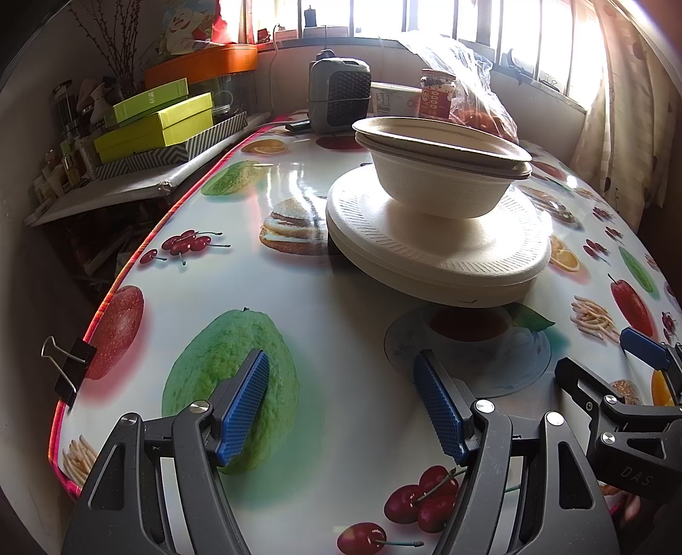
What's the camera depth reading for the spot at x=459, y=197?
A. 0.14 m B. 0.04 m C. 0.02 m D. 0.07 m
-> A. 0.14 m
Which sits further from the lens, the spot at x=485, y=99 or the spot at x=371, y=138?
A. the spot at x=485, y=99 B. the spot at x=371, y=138
-> A. the spot at x=485, y=99
Do you think the spot at x=210, y=428 or the spot at x=539, y=317 is closer to the camera?
A. the spot at x=539, y=317 B. the spot at x=210, y=428
-> B. the spot at x=210, y=428
depth from camera for the spot at x=526, y=180
A. 0.31 m B. 0.15 m C. 0.08 m D. 0.62 m
-> A. 0.31 m
What's the camera depth reading for the spot at x=336, y=236?
A. 0.04 m B. 0.02 m C. 0.16 m D. 0.08 m
-> C. 0.16 m
